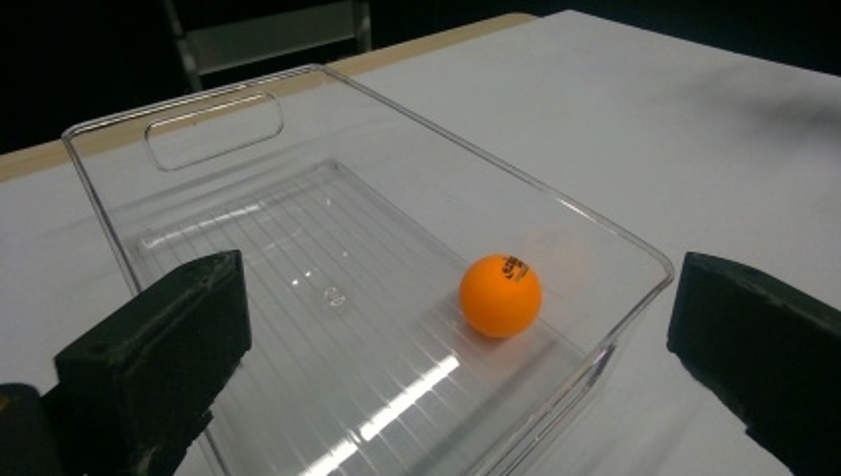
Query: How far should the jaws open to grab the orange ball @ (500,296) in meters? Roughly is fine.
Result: 0.04 metres
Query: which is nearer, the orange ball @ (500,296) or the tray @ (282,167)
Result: the orange ball
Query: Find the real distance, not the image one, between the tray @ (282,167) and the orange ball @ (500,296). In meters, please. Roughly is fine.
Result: 0.22 metres
